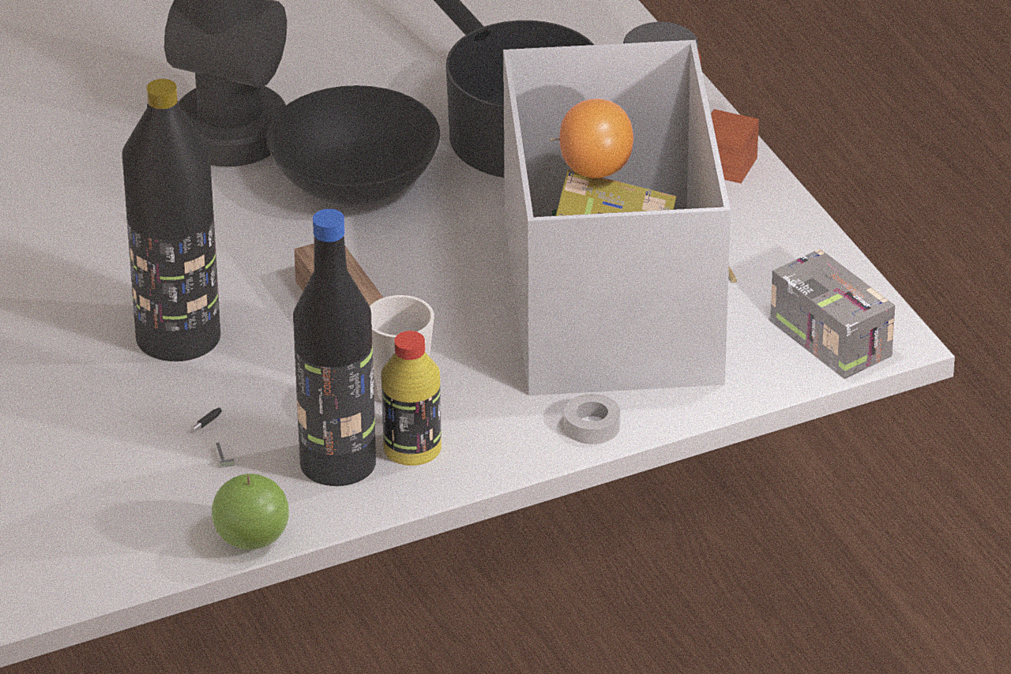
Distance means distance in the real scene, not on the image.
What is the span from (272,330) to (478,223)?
0.920ft

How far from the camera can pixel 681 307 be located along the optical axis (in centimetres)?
434.5

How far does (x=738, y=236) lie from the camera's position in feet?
15.124

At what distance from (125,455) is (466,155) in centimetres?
59.9

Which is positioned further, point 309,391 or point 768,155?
point 768,155

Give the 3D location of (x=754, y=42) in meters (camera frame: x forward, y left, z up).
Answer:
(6.169, -0.354, 0.419)

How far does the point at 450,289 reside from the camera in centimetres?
454.0

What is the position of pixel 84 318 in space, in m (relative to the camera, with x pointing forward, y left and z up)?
(4.505, 0.436, 0.019)

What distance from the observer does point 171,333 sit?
174.18 inches

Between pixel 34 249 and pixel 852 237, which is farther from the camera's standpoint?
pixel 852 237

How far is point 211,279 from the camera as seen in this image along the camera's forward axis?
14.476ft

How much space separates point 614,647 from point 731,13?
4.488 ft

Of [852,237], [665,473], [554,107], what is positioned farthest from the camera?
[852,237]

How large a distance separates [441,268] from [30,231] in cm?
44.4

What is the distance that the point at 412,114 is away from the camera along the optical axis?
470.8cm

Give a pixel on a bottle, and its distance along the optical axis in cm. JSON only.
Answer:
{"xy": [334, 365], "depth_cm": 419.5}

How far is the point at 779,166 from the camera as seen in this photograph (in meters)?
4.710

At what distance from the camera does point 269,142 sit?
182.89 inches
